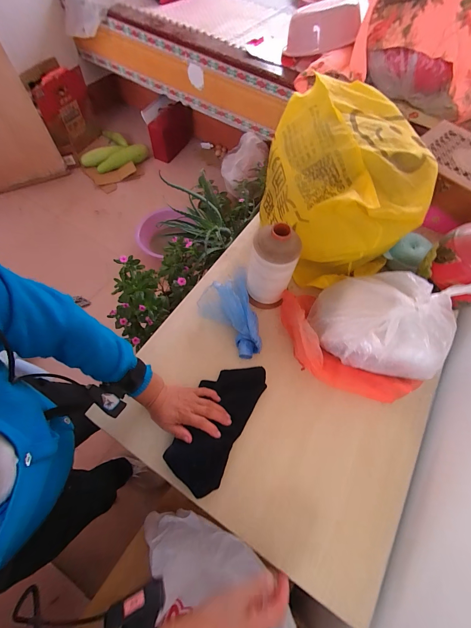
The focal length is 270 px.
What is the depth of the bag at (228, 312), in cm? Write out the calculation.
Endpoints: (225, 281), (246, 359)
Physical span ≈ 18.6 cm
Span in the image = √((246 - 225)² + (359 - 281)²) = 81 px
Distance = focal length · physical span / span in the image = 270 · 18.6 / 81 = 62.0 cm
